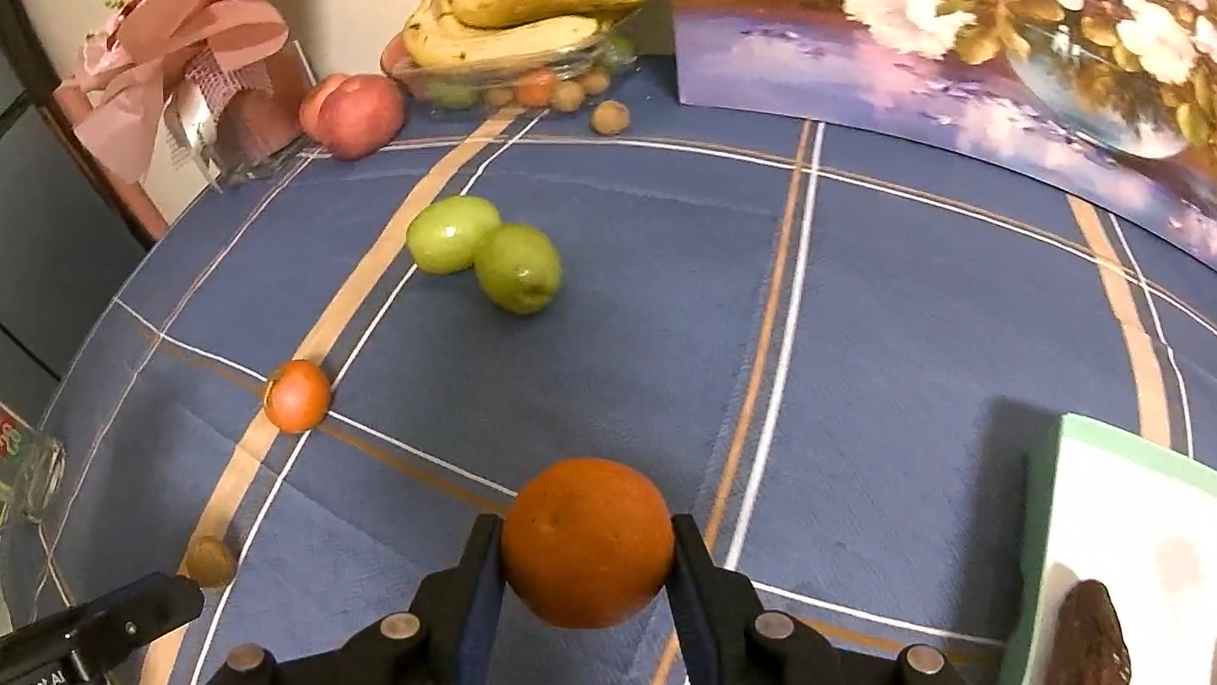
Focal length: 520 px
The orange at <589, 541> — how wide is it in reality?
About 3.6 cm across.
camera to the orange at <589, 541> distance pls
Estimated at 9.9 cm.
